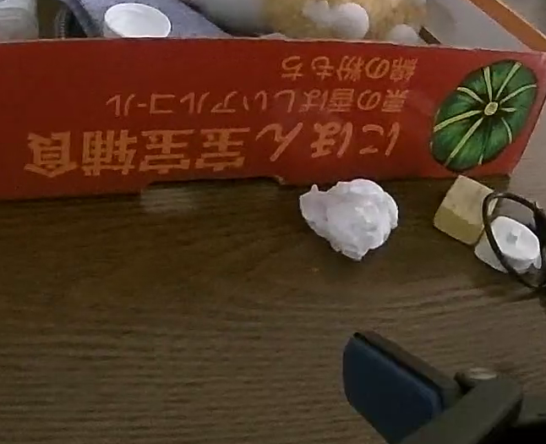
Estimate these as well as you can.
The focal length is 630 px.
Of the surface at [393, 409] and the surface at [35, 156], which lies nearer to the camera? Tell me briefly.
The surface at [393, 409], I think.
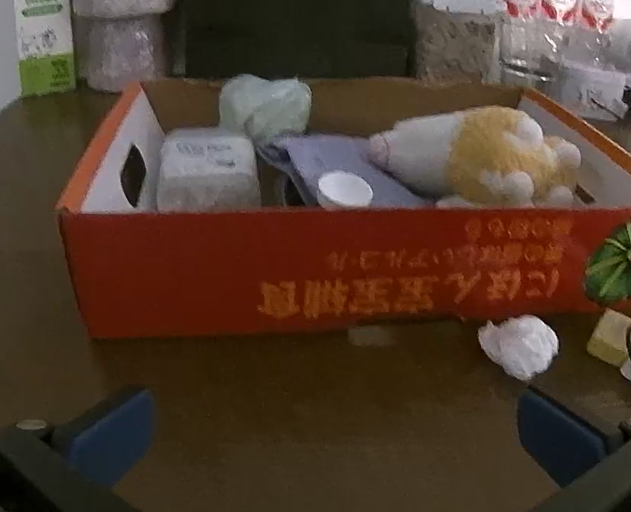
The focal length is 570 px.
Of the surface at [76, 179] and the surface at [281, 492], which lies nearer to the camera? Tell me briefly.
The surface at [281, 492], I think.
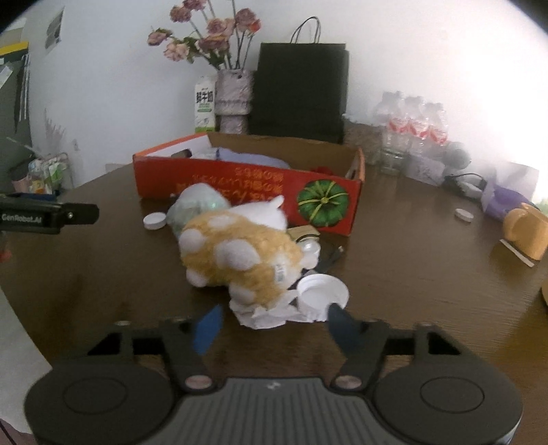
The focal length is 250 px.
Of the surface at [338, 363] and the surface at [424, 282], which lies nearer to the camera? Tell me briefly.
The surface at [338, 363], I think.
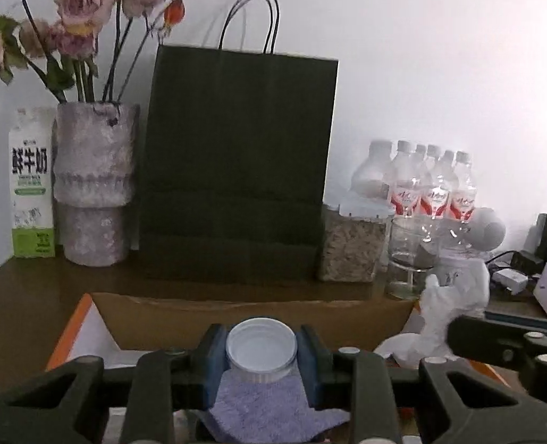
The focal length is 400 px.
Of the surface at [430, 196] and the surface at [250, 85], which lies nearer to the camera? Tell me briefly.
The surface at [250, 85], I think.
